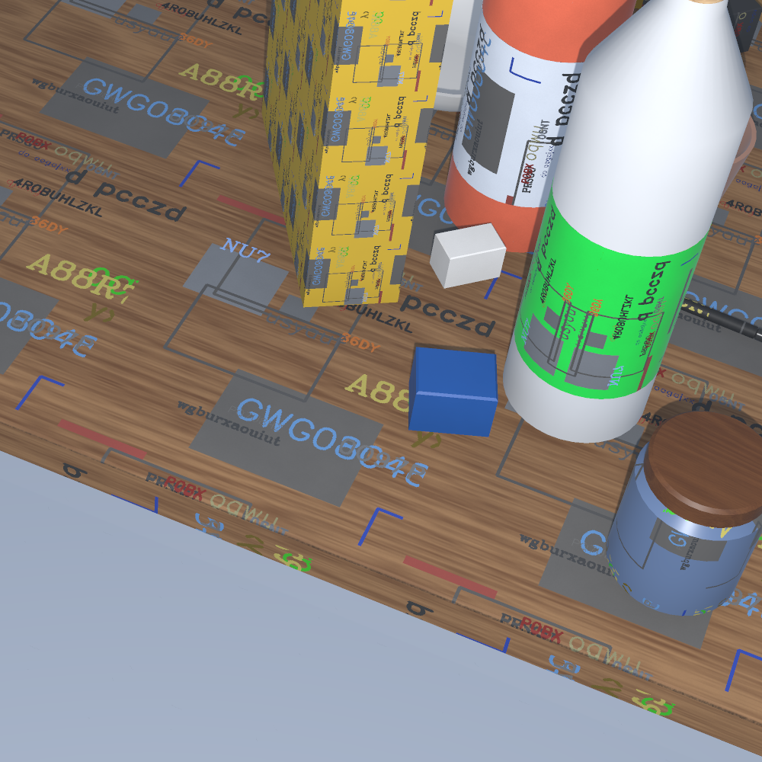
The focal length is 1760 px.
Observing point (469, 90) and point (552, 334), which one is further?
point (469, 90)

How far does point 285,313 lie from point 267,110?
0.166m

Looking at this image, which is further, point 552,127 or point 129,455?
point 552,127

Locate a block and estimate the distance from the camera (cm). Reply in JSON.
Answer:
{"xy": [453, 392], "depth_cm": 99.9}

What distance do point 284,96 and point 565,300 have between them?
0.250 meters

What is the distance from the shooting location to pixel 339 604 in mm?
1881

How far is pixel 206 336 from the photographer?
3.450 ft

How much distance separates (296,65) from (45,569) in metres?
0.958

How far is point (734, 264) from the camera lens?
3.767ft

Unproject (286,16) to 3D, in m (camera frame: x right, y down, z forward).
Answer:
(-0.058, -0.222, 1.071)

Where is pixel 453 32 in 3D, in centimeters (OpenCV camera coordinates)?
(5.2, -25.2, 126.7)

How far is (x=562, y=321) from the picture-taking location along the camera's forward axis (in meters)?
0.968

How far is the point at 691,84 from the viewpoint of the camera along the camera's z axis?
848mm

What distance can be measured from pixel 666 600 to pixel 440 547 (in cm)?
12.6

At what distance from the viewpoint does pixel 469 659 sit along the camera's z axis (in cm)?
185.5

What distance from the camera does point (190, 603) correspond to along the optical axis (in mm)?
1860

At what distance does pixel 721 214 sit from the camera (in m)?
1.179

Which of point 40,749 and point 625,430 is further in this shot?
point 40,749
